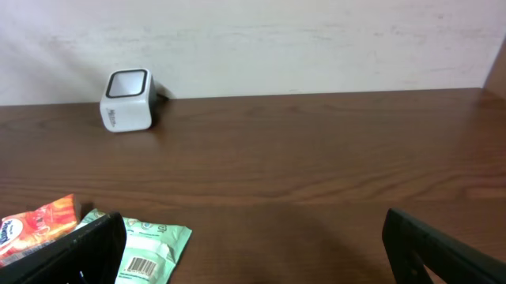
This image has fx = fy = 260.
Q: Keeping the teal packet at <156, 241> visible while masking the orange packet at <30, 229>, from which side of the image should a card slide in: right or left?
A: Left.
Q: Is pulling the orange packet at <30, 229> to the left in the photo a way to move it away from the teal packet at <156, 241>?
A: Yes.
